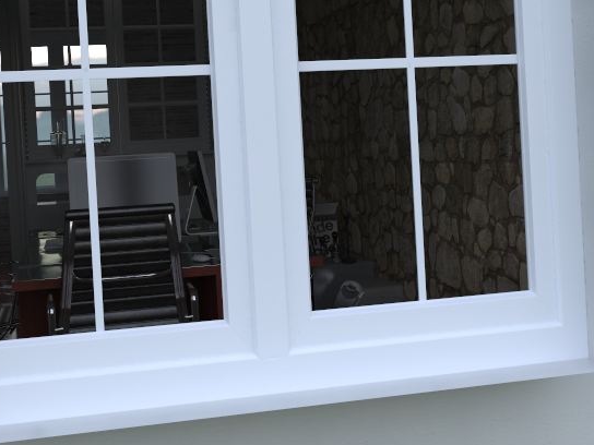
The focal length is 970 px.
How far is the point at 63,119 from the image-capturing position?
25.6 ft

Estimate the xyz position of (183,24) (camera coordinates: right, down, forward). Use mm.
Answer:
(-943, -1652, 7971)

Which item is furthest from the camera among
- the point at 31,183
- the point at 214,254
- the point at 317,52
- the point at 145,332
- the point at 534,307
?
the point at 31,183

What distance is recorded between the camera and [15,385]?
2027 mm

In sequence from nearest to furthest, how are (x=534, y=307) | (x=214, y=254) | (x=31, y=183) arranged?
1. (x=534, y=307)
2. (x=214, y=254)
3. (x=31, y=183)

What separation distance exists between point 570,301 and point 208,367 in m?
0.87

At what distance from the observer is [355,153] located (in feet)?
20.9

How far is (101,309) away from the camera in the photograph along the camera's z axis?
209 cm

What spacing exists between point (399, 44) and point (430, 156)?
2.43ft

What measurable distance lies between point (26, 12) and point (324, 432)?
20.3 ft

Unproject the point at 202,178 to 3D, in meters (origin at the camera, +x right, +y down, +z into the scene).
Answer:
(-0.53, -0.25, 5.42)

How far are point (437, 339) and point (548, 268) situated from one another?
1.07ft

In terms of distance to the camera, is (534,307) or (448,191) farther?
(448,191)

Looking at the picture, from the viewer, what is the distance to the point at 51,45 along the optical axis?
25.4ft

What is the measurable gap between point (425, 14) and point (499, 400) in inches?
118

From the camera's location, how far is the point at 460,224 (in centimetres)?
475

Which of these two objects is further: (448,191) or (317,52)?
(317,52)

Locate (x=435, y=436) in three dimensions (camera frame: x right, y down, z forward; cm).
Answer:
(34, 52, 240)

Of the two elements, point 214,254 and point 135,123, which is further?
point 135,123

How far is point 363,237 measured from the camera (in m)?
6.38

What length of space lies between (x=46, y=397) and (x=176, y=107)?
6127mm

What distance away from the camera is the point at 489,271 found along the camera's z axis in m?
4.49

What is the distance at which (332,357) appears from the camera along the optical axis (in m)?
2.18
